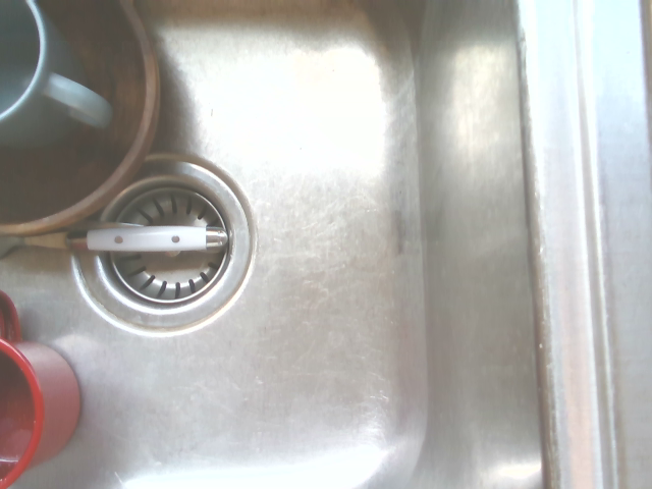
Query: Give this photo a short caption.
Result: Dishes waiting in a metal sink
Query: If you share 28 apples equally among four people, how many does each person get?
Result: Each person gets seven apples.
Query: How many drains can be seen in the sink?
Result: Just one
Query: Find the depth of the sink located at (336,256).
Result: Its depth is about 39.8 cm.
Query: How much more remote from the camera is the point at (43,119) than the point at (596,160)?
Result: The point at (43,119) is farther by 14.9 cm.
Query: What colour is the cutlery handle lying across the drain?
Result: The handle is mostly white.
